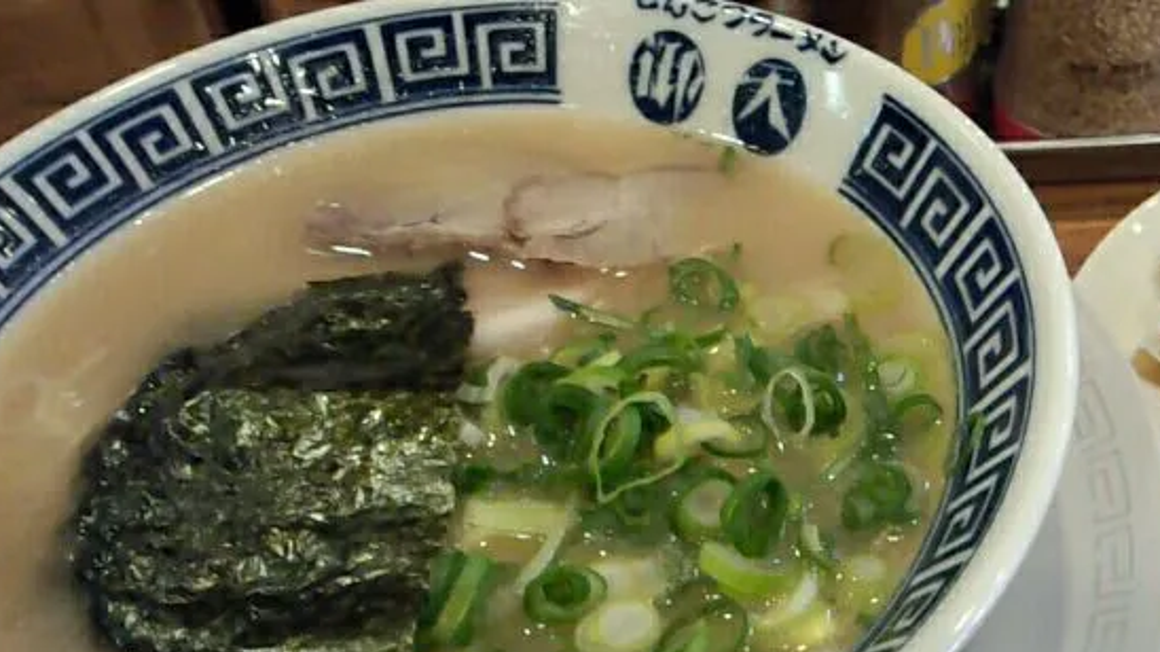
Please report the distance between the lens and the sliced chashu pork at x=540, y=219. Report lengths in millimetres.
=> 395
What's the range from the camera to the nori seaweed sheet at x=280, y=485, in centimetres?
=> 34.2
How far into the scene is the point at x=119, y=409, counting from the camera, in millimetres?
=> 363
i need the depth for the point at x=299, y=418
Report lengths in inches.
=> 13.8
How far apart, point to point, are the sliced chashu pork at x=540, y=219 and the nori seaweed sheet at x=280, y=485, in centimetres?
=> 8.3
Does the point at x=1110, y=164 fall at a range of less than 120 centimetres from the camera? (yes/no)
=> yes
